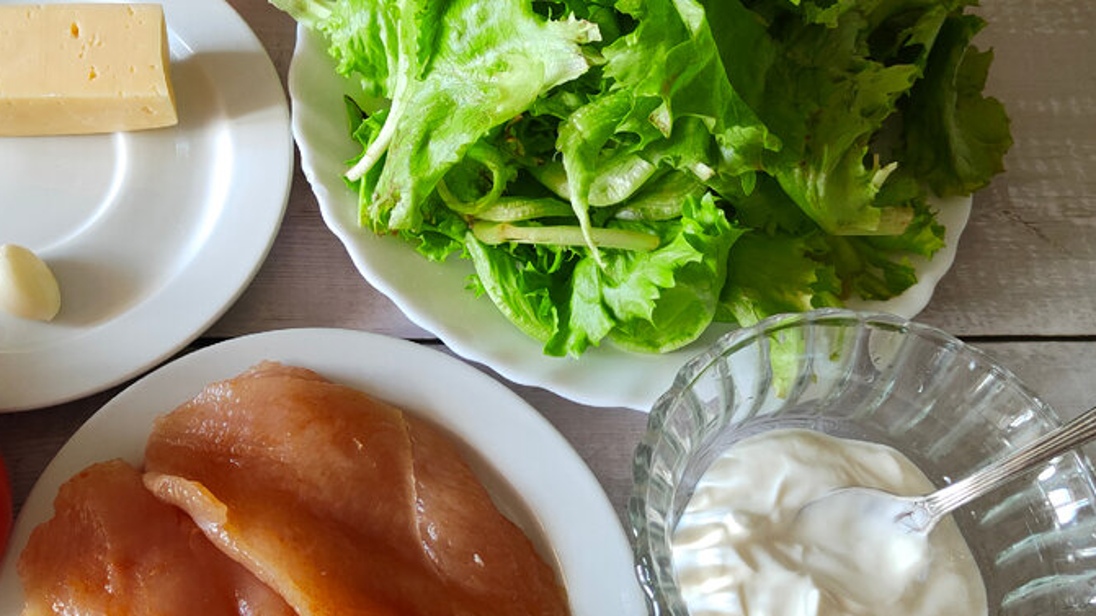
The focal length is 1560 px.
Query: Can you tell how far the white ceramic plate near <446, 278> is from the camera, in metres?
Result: ~0.512 metres
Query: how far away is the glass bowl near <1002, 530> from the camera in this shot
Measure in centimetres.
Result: ~47.6 centimetres
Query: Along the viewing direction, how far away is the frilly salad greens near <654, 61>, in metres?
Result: ~0.439 metres
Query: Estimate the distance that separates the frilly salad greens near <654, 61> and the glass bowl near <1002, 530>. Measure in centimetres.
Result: ~18.2 centimetres
